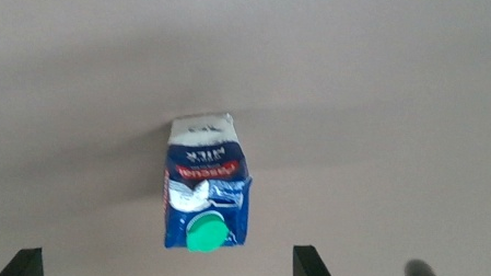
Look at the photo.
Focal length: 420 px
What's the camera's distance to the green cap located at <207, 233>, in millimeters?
approx. 342 mm
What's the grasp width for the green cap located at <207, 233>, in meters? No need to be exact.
approx. 0.03 m
